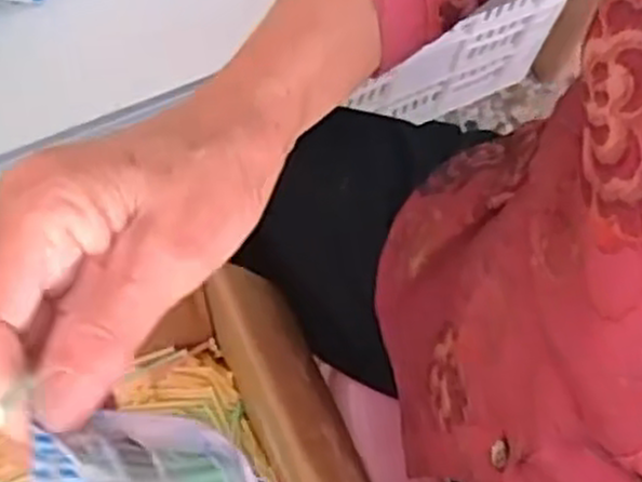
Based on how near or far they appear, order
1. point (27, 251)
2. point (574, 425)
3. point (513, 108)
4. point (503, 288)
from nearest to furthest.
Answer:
point (27, 251), point (574, 425), point (503, 288), point (513, 108)

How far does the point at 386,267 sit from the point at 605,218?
0.256 metres

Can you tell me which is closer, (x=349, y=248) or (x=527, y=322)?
(x=527, y=322)

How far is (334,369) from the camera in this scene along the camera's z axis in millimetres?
627

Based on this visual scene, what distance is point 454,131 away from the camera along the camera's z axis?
629 millimetres

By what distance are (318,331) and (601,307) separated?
349 mm

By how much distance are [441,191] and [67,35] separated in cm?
25.2

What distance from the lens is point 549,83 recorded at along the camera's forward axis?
130.1cm

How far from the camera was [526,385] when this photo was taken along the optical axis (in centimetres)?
36.5

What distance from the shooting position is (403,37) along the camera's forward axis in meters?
0.346

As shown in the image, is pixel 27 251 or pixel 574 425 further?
pixel 574 425

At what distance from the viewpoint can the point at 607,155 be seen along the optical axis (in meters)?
0.279

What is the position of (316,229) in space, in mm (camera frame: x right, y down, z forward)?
(-5, -9, 629)

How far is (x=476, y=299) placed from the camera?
404 millimetres

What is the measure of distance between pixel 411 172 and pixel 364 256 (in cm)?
7.3

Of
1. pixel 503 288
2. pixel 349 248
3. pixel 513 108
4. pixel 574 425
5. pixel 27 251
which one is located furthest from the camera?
pixel 513 108

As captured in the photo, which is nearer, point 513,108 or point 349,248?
point 349,248

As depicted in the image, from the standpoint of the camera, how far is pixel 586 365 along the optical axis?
1.037ft

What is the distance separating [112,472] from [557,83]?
47.13 inches

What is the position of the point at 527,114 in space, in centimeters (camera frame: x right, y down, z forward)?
(31.7, -19.8, 130.5)

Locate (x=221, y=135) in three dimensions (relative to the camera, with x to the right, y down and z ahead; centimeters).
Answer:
(-3.1, -3.2, 24.8)

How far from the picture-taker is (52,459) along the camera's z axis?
0.209 m

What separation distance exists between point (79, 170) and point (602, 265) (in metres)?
0.179
